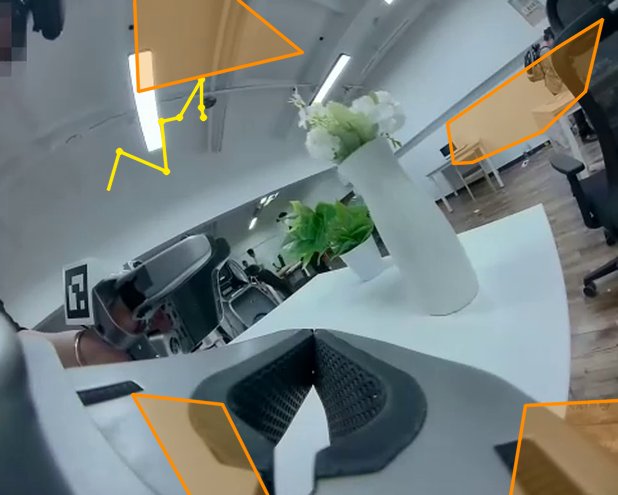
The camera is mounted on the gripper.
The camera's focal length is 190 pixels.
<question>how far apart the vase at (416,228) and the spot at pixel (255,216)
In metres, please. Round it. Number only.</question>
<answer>5.1</answer>
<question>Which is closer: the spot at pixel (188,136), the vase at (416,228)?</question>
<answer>vase at (416,228)</answer>
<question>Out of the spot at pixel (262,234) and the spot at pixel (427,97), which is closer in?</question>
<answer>spot at pixel (427,97)</answer>
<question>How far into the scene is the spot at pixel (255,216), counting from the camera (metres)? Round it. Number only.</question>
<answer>5.0</answer>
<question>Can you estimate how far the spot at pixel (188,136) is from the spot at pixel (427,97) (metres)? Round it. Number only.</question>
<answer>4.4</answer>
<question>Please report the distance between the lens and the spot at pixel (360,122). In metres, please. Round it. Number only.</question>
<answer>0.2</answer>
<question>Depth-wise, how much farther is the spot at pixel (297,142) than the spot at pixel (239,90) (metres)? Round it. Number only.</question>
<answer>2.4</answer>
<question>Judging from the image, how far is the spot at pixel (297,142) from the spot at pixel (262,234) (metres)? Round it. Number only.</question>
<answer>2.5</answer>
